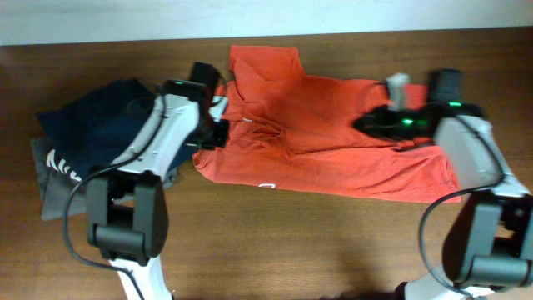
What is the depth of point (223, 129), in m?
0.813
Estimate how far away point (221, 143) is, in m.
0.802
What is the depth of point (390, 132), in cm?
76.3
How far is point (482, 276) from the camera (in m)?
0.468
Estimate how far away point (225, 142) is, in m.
0.806
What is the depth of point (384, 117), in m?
0.744
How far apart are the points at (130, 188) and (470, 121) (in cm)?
52.0
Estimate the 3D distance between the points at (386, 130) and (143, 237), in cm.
49.4
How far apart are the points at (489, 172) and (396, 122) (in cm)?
26.8
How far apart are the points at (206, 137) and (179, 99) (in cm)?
17.5
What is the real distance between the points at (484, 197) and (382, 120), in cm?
31.3
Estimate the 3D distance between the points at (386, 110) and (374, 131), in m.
0.049
